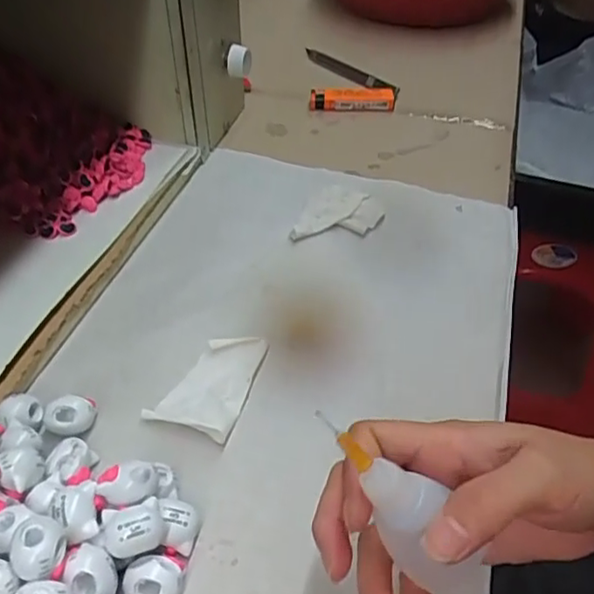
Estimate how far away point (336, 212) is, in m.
0.460
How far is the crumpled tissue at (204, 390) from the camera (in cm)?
35.3
